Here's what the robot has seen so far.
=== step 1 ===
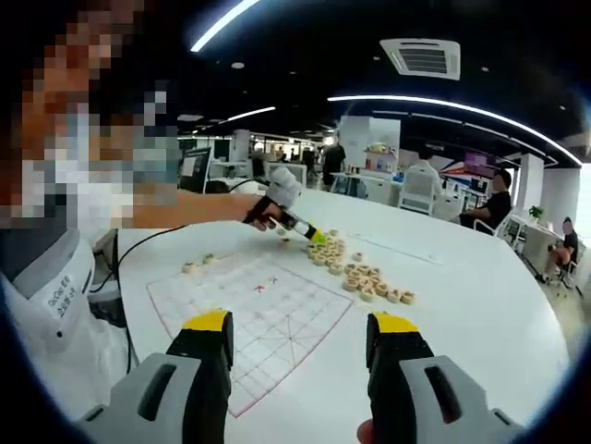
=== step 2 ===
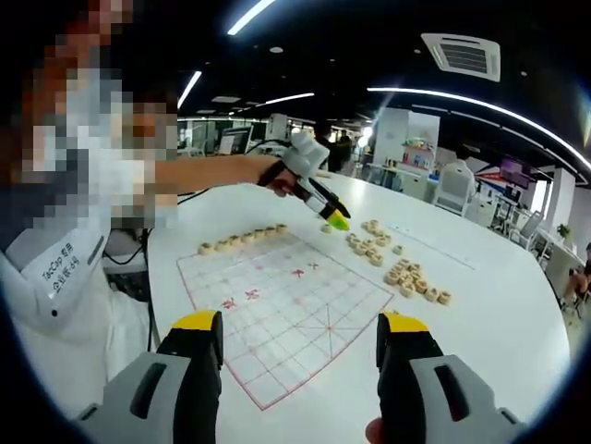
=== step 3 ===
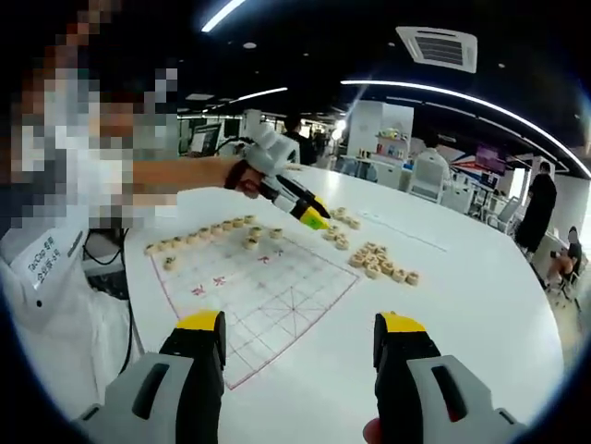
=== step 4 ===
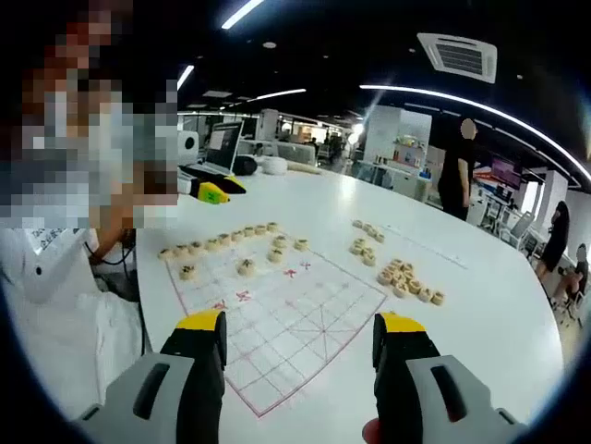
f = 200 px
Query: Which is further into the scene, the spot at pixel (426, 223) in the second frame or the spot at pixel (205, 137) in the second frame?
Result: spot at pixel (205, 137) in the second frame
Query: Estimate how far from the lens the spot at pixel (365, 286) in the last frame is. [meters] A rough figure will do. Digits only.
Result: 0.3
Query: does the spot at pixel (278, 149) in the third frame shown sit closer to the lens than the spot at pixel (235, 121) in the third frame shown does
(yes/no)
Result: yes
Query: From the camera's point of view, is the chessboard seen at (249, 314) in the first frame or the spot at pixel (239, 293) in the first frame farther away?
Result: spot at pixel (239, 293) in the first frame
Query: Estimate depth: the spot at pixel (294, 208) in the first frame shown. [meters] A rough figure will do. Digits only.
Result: 0.8
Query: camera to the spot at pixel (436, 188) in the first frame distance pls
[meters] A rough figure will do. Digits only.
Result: 2.1
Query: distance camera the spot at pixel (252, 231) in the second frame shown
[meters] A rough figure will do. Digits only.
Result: 0.4
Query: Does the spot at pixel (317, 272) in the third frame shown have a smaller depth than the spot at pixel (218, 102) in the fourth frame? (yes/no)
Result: yes
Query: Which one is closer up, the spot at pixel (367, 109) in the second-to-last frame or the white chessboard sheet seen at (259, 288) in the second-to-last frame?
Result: white chessboard sheet seen at (259, 288) in the second-to-last frame
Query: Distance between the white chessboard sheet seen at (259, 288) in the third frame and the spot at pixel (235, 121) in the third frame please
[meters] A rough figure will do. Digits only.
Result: 5.9
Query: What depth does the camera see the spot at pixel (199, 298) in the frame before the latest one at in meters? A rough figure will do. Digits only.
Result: 0.2
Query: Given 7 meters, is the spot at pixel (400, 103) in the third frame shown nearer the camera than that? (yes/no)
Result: yes
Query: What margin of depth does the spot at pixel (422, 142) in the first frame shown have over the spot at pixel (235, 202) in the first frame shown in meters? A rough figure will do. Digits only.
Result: 3.9
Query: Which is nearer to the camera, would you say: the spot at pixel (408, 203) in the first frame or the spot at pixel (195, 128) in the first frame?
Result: spot at pixel (408, 203) in the first frame
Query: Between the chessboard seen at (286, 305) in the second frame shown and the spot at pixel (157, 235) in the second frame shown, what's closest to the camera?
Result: chessboard seen at (286, 305) in the second frame shown
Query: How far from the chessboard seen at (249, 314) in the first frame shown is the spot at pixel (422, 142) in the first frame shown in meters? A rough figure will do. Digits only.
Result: 5.9
